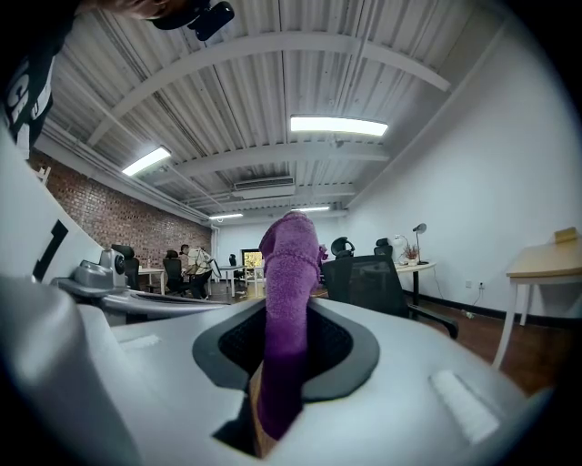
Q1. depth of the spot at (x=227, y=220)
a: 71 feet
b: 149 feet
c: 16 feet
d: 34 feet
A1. c: 16 feet

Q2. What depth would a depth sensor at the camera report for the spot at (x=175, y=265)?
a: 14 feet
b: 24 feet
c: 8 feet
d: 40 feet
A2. c: 8 feet

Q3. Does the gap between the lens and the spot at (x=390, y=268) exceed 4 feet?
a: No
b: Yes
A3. a: No

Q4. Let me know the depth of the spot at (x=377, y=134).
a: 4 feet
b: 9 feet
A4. a: 4 feet

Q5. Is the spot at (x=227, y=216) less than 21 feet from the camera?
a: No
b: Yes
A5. b: Yes

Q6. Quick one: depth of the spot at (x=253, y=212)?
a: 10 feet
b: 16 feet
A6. b: 16 feet

